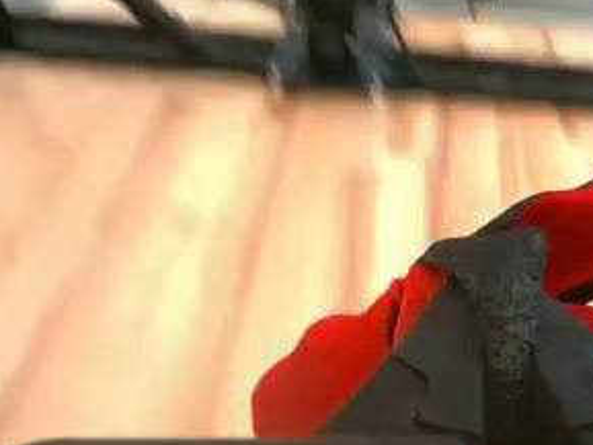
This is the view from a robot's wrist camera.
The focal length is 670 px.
Which sits further from the lens, the spot at pixel <356, 144> or the spot at pixel <577, 25>?
That's the spot at pixel <577, 25>.
How far into the scene is the spot at pixel <394, 130>, counting from the camera? Measure in centimetres.
Depth: 67.1 centimetres.
Depth to the spot at pixel <456, 136>, please. Measure in centimetres.
Maybe 66.3 centimetres.
How far does the spot at pixel <216, 144> lie from the point of view of this shot? Measure in centimetres.
Somewhere near 66.1 centimetres.
Where along the depth axis is the spot at pixel <7, 234>, counting from the camera? Measure in centimetres.
The camera is 58.6 centimetres from the spot at pixel <7, 234>.
Length of the straight line joining the spot at pixel <394, 130> and the spot at pixel <577, 25>? Measure in centimetres.
That's roughly 229.2 centimetres.
Find the depth of the spot at pixel <33, 220>. Measure in centimetres.
That's 59.7 centimetres.
